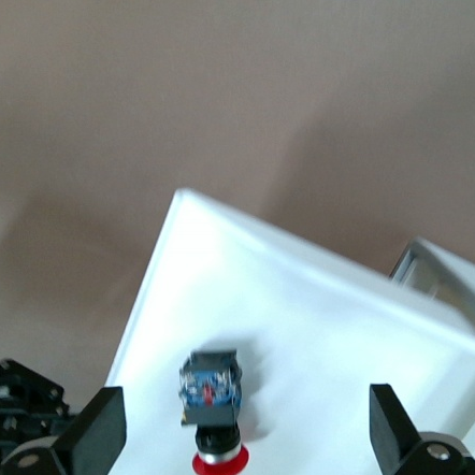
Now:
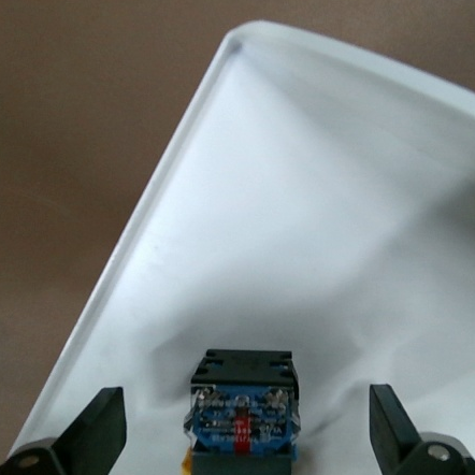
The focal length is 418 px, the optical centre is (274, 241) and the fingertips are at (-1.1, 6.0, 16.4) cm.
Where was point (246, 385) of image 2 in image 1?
[208, 371]
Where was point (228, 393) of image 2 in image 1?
[199, 376]
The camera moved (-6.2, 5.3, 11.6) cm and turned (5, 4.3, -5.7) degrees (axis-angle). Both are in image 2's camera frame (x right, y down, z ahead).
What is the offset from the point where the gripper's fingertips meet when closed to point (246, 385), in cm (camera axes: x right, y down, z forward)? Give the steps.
Match in image 1: (208, 371)
Lens distortion: small
Corrected for the turn = (208, 371) rotated by (-5, -4.3, 5.7) degrees = (158, 405)
Parallax in x = 158 − 246 = -88 px
Pixels from centre = 158 − 274 = -116 px
Depth = (focal length × move right − pixels from centre × move ahead) / parallax = (418 × (-6.2) − (-116) × 11.6) / (-88) = (-2591.6 − (-1345.6)) / (-88) = -1246 / (-88) = 14.2 cm
Right of the camera = (x − centre x) × depth / focal length = (246 − 274) × 14.2 / 418 = -1.0 cm
Down from the camera = (y − centre y) × depth / focal length = (385 − 241) × 14.2 / 418 = 4.9 cm
From the fingertips = (right, down, depth) − fingertips = (-1.0, 4.9, 14.2) − (-1.1, 6.0, 16.4) = (0.1, -1.1, -2.2) cm
If I closed now, would that point be between the fingertips? maybe
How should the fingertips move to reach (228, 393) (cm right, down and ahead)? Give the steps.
Match in image 1: (199, 376)
Lens distortion: small
Corrected for the turn = (199, 376) rotated by (-5, -4.3, 5.7) degrees = (147, 410)
Parallax in x = 147 − 228 = -81 px
Pixels from centre = 147 − 274 = -127 px
Depth = (focal length × move right − pixels from centre × move ahead) / parallax = (418 × (-6.2) − (-127) × 11.6) / (-81) = (-2591.6 − (-1473.2)) / (-81) = -1118.4 / (-81) = 13.8 cm
Right of the camera = (x − centre x) × depth / focal length = (228 − 274) × 13.8 / 418 = -1.5 cm
Down from the camera = (y − centre y) × depth / focal length = (393 − 241) × 13.8 / 418 = 5.0 cm
From the fingertips = (right, down, depth) − fingertips = (-1.5, 5.0, 13.8) − (-1.1, 6.0, 16.4) = (-0.4, -1.0, -2.6) cm
If I closed now, would that point be between the fingertips? maybe
